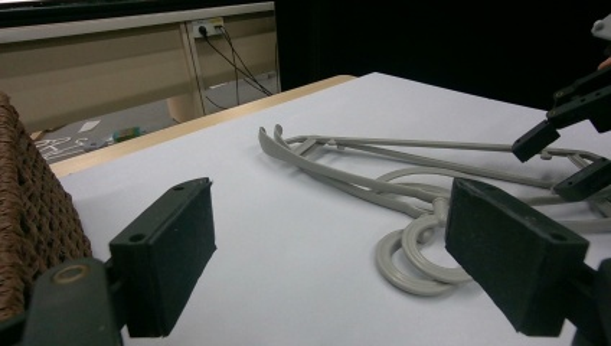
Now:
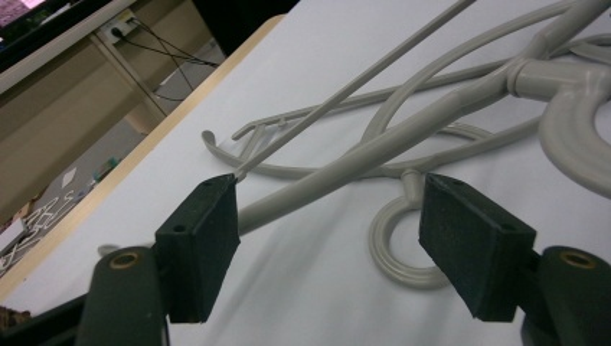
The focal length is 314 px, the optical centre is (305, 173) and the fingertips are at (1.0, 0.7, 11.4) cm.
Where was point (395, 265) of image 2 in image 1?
[399, 275]
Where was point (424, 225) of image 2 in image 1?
[451, 231]
